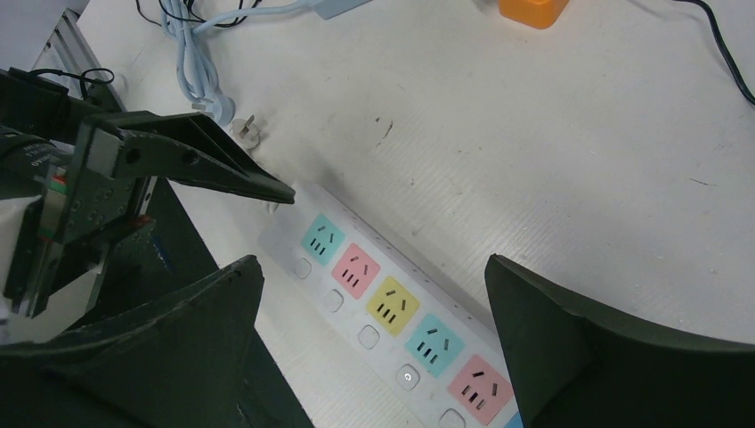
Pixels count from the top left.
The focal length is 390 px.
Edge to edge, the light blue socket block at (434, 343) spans 0.033 m.
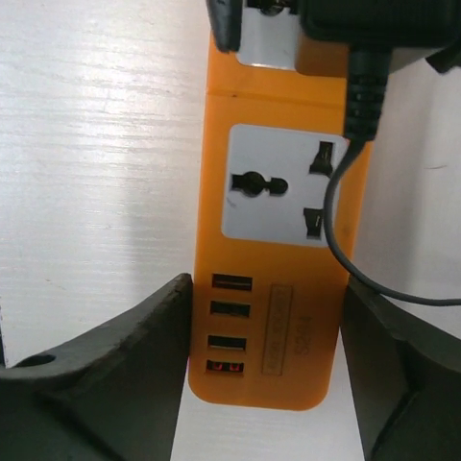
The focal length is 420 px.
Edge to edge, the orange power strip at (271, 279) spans 0.037 m.
